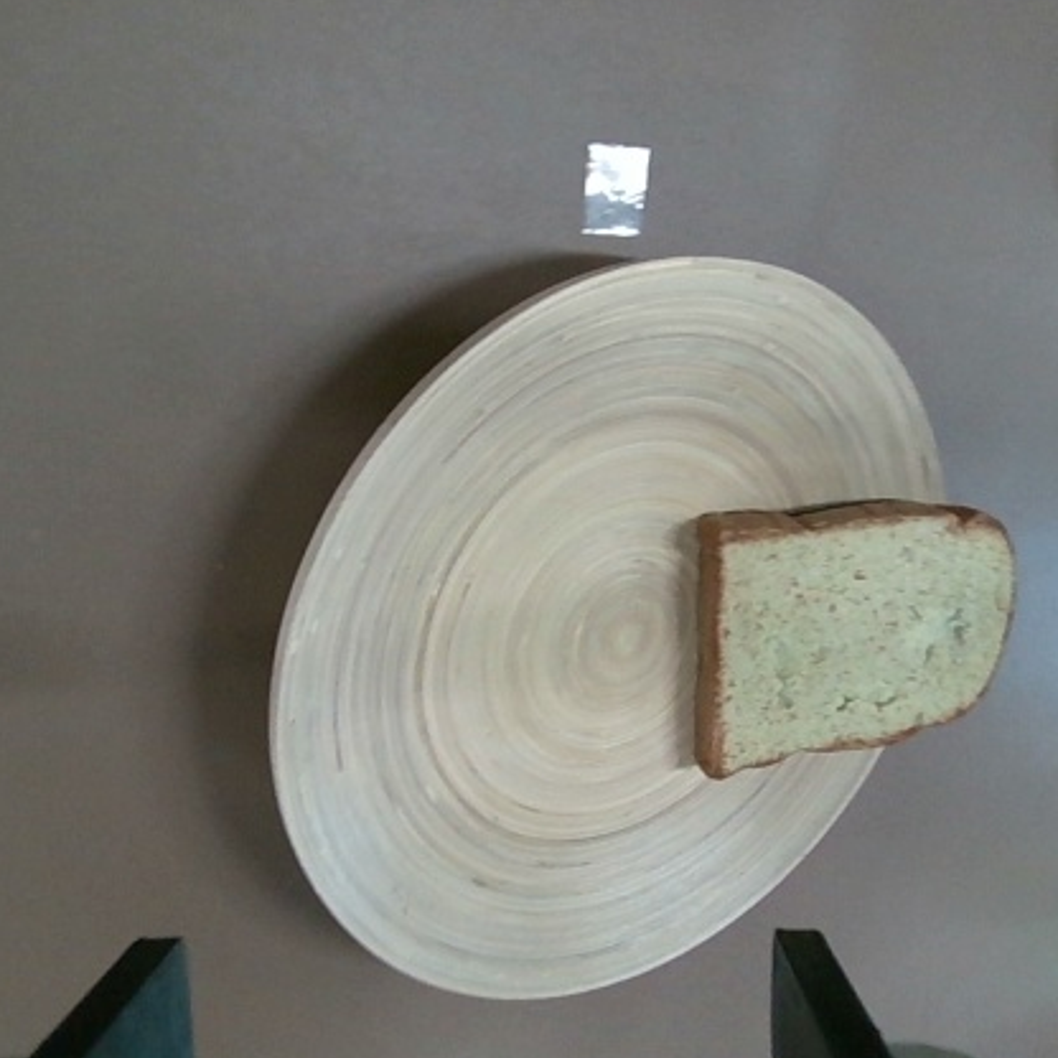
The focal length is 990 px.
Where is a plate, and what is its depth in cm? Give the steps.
Pixel: (507, 822)
Edge pixels: (501, 995), (689, 258)
Span in the image = sqrt((689 - 501)^2 + (995 - 258)^2) = 761 px
Real span ≈ 28.8 cm
Depth = focal length * real span / span in the image = 990 * 28.8 / 761 = 37.5 cm
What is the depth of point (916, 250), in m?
0.428
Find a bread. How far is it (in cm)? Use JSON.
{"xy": [853, 621], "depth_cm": 41.6}
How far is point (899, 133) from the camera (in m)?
0.401
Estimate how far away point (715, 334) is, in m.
0.349
